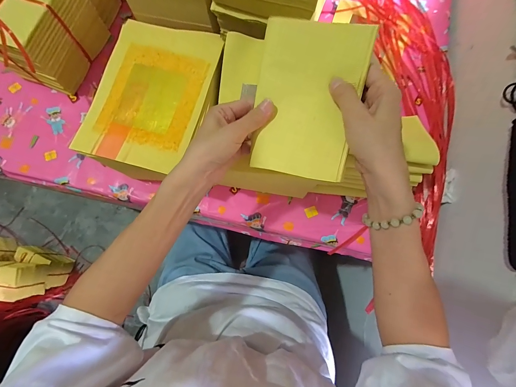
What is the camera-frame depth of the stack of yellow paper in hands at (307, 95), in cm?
28.3
